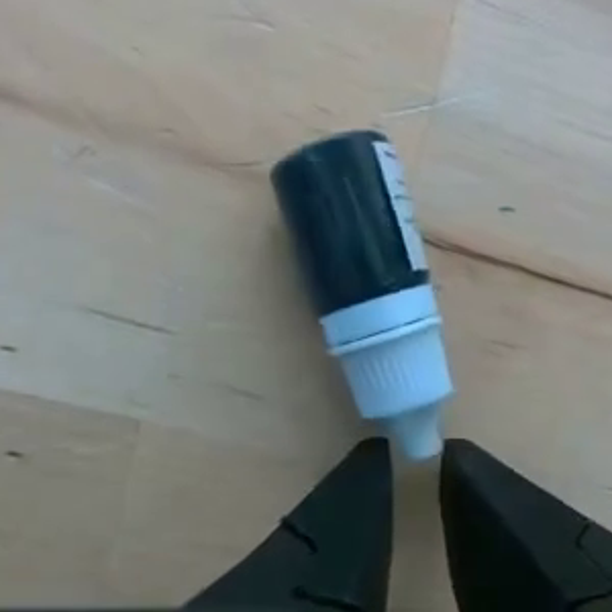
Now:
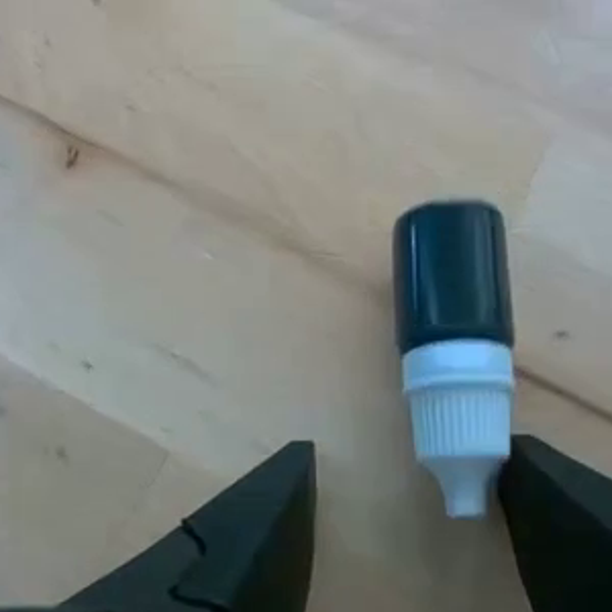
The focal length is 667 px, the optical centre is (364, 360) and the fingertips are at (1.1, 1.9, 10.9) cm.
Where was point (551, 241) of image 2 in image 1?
[479, 113]
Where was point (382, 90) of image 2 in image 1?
out of view
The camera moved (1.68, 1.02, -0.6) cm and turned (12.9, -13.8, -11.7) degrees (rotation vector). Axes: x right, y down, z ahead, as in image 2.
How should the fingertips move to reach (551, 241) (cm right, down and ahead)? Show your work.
Same point in image 1: (479, 113)
Lens distortion: small
Without the rotation = (479, 113) rotated by (-12.9, 13.8, 11.7) degrees = (679, 305)
Shift in x = 679 - 551 = 128 px
Pixels from centre = 679 - 364 = 315 px
Depth = (focal length * move right - pixels from centre * move ahead) / shift = (667 * 1.68 - 315 * (-0.6)) / 128 = (1120.56 - (-189)) / 128 = 1309.56 / 128 = 10.2 cm
Right of the camera = (x - centre x) * depth / focal length = (551 - 364) * 10.2 / 667 = 2.9 cm
Down from the camera = (y - centre y) * depth / focal length = (241 - 360) * 10.2 / 667 = -1.8 cm
Offset = (right, down, depth) - fingertips = (2.9, -1.8, 10.2) - (1.1, 1.9, 10.9) = (1.8, -3.7, -0.7) cm
If I closed now, would that point be between the fingertips? no
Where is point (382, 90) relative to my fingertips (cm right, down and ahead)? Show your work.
Same point in image 1: out of view, so can't triangulate
Estimated depth ≈ 10.9 cm
Right of the camera = (x - centre x) * depth / focal length = (382 - 364) * 10.9 / 667 = 0.3 cm
Down from the camera = (y - centre y) * depth / focal length = (90 - 360) * 10.9 / 667 = -4.4 cm
Offset = (right, down, depth) - fingertips = (0.3, -4.4, 10.9) - (1.1, 1.9, 10.9) = (-0.8, -6.3, 0.0) cm
If I closed now, would that point be between the fingertips? no
